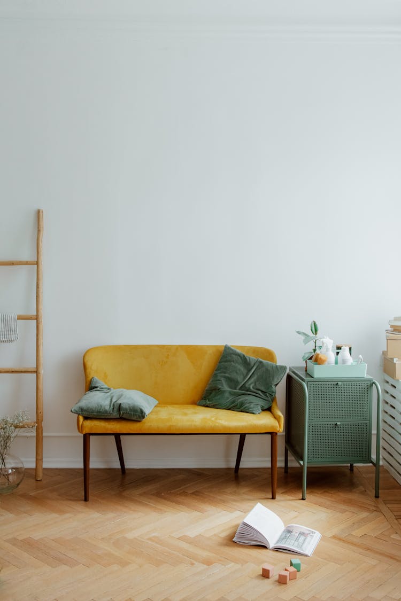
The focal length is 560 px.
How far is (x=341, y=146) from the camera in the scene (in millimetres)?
3902

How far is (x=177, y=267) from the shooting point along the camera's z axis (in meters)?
3.89

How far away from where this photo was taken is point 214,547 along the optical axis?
8.96 ft

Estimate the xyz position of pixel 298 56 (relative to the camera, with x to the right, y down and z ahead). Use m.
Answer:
(0.68, -1.70, 3.87)

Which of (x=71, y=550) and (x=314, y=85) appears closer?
(x=71, y=550)

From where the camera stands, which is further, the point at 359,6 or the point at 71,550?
the point at 359,6

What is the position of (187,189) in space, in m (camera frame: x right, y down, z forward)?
(-0.09, -0.77, 3.87)

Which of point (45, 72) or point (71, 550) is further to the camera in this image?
point (45, 72)

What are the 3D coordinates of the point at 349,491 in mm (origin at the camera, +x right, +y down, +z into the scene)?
(935, 1197, 3482)

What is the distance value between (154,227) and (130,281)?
41 cm

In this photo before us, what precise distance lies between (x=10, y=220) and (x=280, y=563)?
9.01 ft

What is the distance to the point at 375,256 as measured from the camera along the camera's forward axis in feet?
12.9

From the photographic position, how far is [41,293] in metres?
3.82

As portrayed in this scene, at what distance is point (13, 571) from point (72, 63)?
313 centimetres

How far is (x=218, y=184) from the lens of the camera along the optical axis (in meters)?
3.88

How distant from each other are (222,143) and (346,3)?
1173 millimetres

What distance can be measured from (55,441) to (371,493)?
2131 mm

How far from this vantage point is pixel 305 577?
2.46m

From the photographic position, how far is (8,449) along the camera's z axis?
12.4 feet

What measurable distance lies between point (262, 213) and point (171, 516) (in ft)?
6.78

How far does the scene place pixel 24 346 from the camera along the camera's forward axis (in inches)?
152
